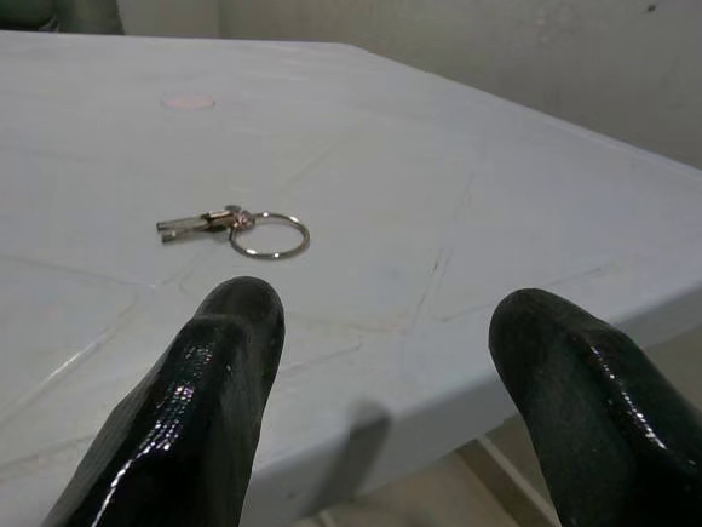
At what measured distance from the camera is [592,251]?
293 millimetres

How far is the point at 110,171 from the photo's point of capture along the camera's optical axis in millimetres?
313

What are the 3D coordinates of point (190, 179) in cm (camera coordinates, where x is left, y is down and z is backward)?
(10.4, -5.4, -31.5)

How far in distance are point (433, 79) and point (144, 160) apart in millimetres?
541

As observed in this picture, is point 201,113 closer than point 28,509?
No

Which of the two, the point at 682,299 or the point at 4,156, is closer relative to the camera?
the point at 682,299

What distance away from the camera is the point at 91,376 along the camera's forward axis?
0.171 meters

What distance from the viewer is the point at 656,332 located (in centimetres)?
26.8

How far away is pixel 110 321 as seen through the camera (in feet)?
0.642

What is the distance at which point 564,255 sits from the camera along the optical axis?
0.285 meters

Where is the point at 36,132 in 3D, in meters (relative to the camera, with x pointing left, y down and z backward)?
(0.235, -0.098, -0.360)

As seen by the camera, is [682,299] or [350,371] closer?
[350,371]

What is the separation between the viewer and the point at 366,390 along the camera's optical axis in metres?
0.179

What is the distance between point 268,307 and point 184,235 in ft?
0.582

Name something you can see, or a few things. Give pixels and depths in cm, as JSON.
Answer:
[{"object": "keys", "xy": [234, 229], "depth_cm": 26.1}]

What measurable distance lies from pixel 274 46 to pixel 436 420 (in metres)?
0.755

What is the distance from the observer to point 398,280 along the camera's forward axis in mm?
244

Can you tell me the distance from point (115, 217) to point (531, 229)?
24.9cm
